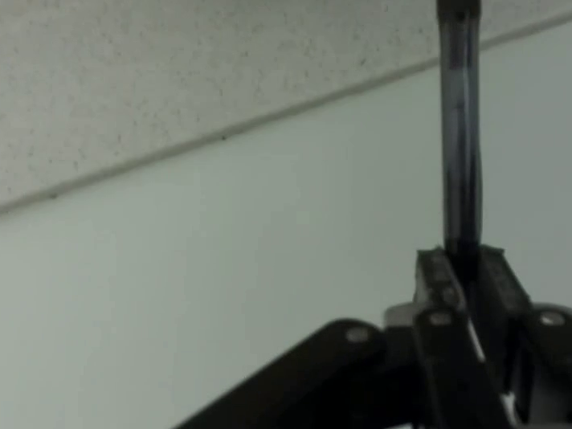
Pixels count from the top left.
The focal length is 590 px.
the spot at pixel 357,197 vs the spot at pixel 280,381 depth delta = 0.207m.
estimated depth of the spot at pixel 273,26 = 0.329m.
the spot at pixel 299,292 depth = 0.306m.
estimated depth of the spot at pixel 311,65 = 0.324m.
depth to the spot at pixel 254,173 = 0.319m.
